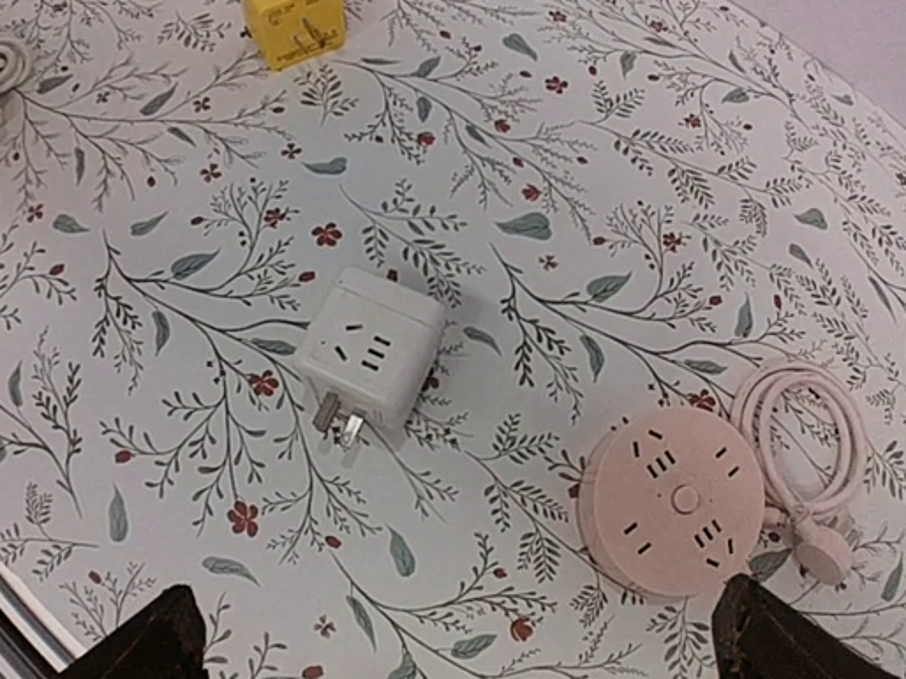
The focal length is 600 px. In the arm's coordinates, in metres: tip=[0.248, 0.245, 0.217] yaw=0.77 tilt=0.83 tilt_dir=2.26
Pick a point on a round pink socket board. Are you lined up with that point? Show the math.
Round pink socket board: at (672, 512)
Going straight down, the gripper lands at: (423, 576)
Offset right in the picture ≈ 0.124 m
Offset up in the picture ≈ 0.026 m
Picture right, in the arm's axes = (cos(yaw), sin(yaw)) = (cos(0.77), sin(0.77)) = (0.718, 0.696)
Picture up, in the arm's axes = (-sin(yaw), cos(yaw)) = (-0.696, 0.718)
Move = offset right × picture right + offset up × picture up = 0.124 × (0.718, 0.696) + 0.026 × (-0.696, 0.718) = (0.071, 0.105) m
Target = tip + move = (0.248, 0.245) + (0.071, 0.105) = (0.319, 0.350) m
Distance to move = √(0.071² + 0.105²) = 0.127 m
Lined up (within 0.02 m)? 0.127 ≥ 0.02, so no
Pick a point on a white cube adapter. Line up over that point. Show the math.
White cube adapter: at (363, 351)
Going straight down, the gripper lands at: (423, 576)
Offset right in the picture ≈ -0.028 m
Offset up in the picture ≈ 0.101 m
Picture right, in the arm's axes = (cos(yaw), sin(yaw)) = (cos(0.77), sin(0.77)) = (0.718, 0.696)
Picture up, in the arm's axes = (-sin(yaw), cos(yaw)) = (-0.696, 0.718)
Move = offset right × picture right + offset up × picture up = -0.028 × (0.718, 0.696) + 0.101 × (-0.696, 0.718) = (-0.090, 0.053) m
Target = tip + move = (0.248, 0.245) + (-0.090, 0.053) = (0.158, 0.298) m
Distance to move = √((-0.090)² + 0.053²) = 0.104 m
Lined up already (within 0.02 m)? 0.104 ≥ 0.02, so no
